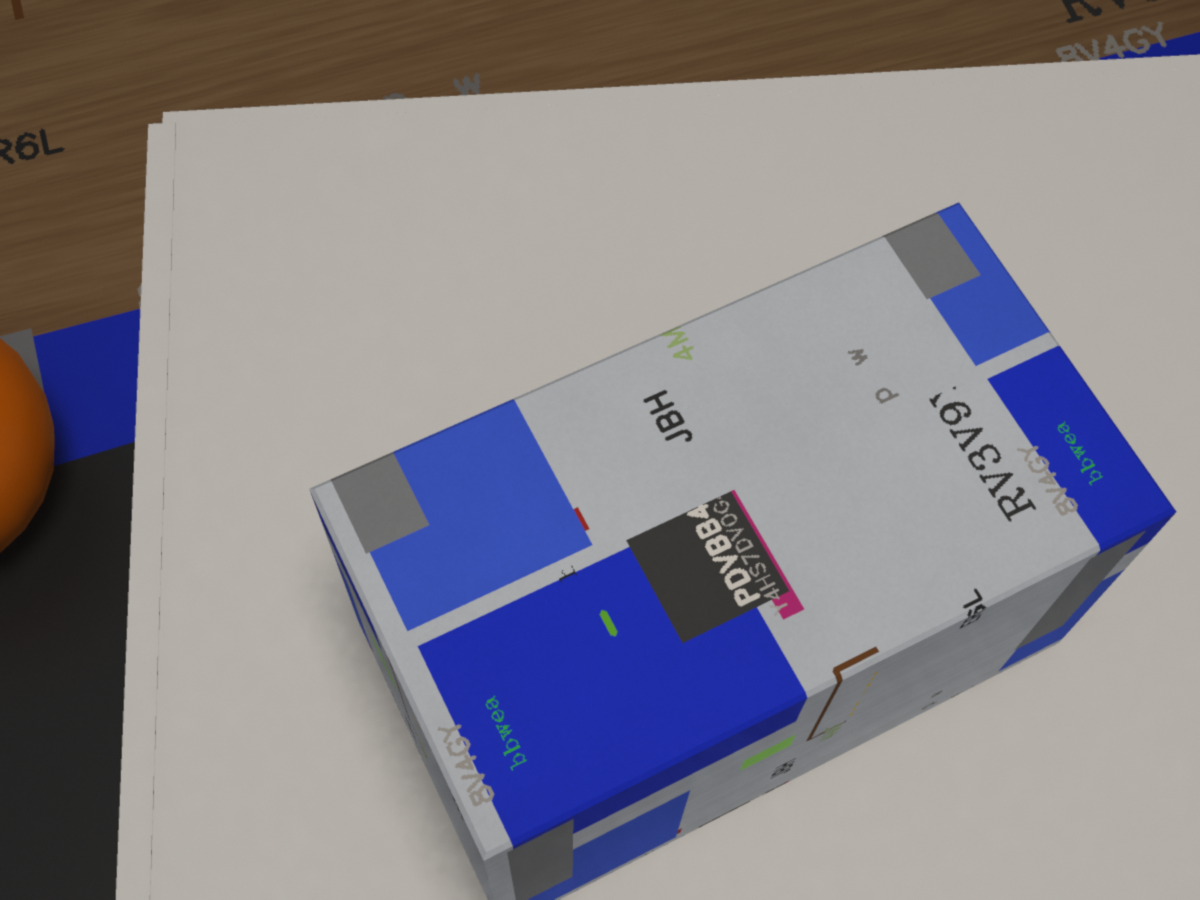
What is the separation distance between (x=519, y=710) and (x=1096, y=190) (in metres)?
0.203

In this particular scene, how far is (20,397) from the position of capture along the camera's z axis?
47.2 cm

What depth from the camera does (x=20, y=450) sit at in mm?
469

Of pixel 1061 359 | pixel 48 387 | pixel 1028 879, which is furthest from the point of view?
pixel 48 387

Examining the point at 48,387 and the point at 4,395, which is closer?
the point at 4,395

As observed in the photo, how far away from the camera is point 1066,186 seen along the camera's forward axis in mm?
370

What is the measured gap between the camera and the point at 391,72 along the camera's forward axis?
0.593m

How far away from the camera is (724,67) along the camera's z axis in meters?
0.596

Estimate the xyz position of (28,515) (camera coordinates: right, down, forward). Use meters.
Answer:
(-0.172, 0.020, 0.485)

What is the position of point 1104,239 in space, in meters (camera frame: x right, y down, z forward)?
(0.114, -0.048, 0.364)

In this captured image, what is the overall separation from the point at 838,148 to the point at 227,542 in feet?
0.539

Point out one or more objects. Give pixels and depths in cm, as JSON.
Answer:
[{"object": "box", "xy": [734, 552], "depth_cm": 25.5}]

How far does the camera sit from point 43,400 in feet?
1.605

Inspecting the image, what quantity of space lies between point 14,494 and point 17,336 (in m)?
0.094

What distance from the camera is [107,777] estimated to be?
1.581 ft

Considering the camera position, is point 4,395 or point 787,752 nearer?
point 787,752

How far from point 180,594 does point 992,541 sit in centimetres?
16.3

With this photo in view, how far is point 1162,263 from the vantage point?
0.362 metres
